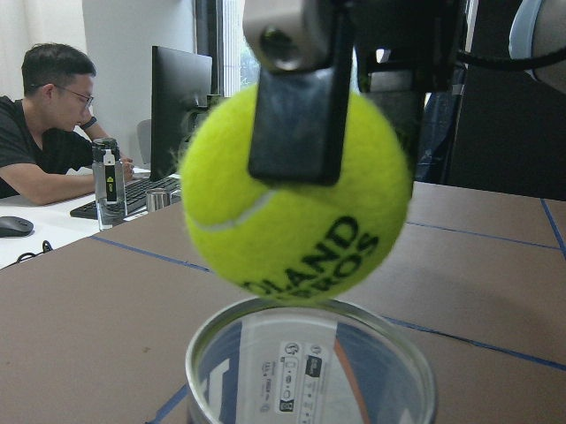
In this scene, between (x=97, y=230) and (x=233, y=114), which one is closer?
(x=233, y=114)

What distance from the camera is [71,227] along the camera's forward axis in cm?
106.7

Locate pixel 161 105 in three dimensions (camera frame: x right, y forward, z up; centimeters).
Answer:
(-29.0, 97.9, 25.9)

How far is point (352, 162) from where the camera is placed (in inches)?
3.75

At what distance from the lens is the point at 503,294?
607mm

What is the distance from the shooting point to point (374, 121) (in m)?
0.099

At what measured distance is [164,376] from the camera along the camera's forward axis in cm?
42.1

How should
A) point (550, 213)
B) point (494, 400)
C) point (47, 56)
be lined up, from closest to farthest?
point (494, 400)
point (550, 213)
point (47, 56)

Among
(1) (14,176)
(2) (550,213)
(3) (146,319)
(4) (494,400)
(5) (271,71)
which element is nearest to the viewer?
(5) (271,71)

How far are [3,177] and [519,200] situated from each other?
145.9 cm

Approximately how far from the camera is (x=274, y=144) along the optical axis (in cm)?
9.5

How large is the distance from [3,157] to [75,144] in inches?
13.33

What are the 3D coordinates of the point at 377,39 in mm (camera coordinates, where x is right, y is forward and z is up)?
(44, 193, 82)

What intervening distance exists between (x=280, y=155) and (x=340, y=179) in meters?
0.015

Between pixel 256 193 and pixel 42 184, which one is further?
pixel 42 184

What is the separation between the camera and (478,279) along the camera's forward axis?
651 millimetres

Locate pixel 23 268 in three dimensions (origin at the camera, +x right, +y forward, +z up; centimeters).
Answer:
(-40.1, 63.2, -8.4)

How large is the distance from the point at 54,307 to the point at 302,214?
1.797ft

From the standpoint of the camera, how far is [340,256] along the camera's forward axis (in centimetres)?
9.9

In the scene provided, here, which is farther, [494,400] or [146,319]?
[146,319]

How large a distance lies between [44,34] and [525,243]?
7.844 feet

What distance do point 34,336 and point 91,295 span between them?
0.097 metres

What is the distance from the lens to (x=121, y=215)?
1.017 meters
